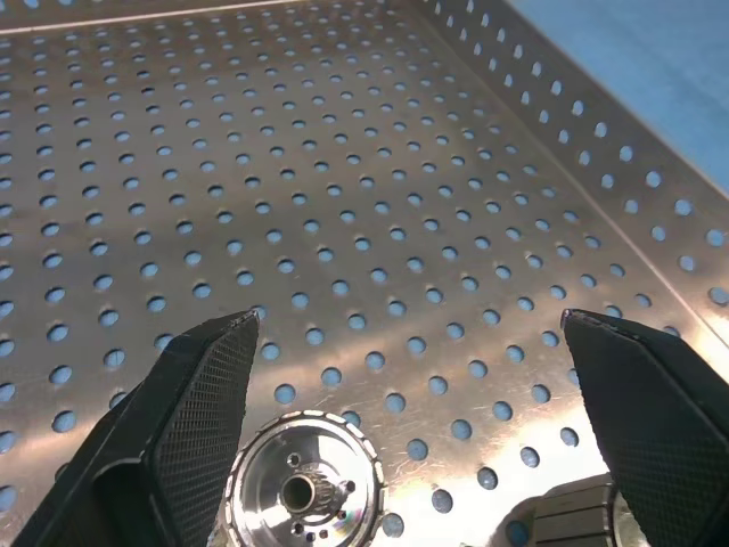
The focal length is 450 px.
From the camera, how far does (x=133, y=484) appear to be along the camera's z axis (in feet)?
0.187

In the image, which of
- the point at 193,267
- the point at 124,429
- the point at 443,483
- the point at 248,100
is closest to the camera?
the point at 124,429

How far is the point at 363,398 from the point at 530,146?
196mm

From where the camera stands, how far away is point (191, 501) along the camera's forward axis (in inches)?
2.65

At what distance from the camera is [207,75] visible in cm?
29.4

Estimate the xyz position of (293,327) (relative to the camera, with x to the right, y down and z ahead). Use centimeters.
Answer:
(-3.1, 2.6, 21.2)

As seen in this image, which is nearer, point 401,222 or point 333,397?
point 333,397

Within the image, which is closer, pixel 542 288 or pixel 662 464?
pixel 662 464

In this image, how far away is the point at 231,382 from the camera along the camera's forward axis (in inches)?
3.45

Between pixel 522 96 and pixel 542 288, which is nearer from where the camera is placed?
pixel 542 288

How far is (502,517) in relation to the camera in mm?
174

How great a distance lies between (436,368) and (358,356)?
0.037m

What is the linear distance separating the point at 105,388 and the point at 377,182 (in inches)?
6.77

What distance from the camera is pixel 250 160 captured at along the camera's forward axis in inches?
10.32

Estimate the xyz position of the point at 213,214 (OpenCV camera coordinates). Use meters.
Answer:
(-0.078, -0.031, 0.241)

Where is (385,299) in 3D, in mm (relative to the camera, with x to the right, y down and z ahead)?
(13, 13, 224)

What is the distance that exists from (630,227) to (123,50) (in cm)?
33.8

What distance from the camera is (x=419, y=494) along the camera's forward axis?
175mm

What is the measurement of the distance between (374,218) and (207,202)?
91mm

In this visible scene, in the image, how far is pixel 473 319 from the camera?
222 millimetres

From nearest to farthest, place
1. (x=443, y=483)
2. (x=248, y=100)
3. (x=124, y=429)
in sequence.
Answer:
(x=124, y=429) < (x=443, y=483) < (x=248, y=100)

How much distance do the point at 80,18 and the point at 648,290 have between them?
1.308 ft

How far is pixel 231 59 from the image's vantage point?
1.011 ft
